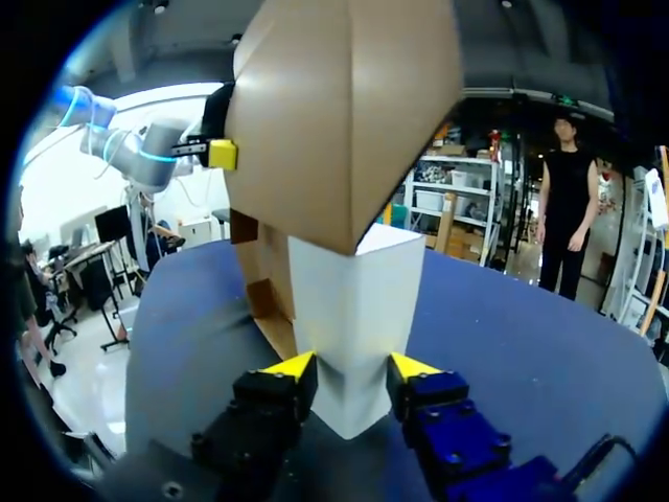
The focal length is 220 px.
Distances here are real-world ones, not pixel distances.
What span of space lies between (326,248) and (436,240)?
275.6cm

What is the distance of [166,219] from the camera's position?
214.3cm

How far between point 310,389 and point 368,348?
36mm

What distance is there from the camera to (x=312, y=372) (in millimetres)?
99

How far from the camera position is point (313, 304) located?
0.322 feet

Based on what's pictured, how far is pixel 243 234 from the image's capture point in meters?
0.227

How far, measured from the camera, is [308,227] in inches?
3.56

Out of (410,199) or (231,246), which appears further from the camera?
(410,199)

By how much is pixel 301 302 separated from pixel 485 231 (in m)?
2.670

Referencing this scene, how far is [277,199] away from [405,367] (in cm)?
10.5

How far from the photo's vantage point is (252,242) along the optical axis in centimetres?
24.1

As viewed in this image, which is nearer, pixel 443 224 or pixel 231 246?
pixel 231 246

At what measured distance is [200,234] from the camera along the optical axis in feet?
7.373

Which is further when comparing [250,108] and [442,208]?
[442,208]

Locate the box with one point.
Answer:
[345, 116]

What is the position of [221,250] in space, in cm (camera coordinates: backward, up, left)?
(-54.5, 5.0, 36.4)

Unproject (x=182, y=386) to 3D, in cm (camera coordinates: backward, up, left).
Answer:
(-13.9, -11.2, 15.8)

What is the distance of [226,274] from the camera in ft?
1.287
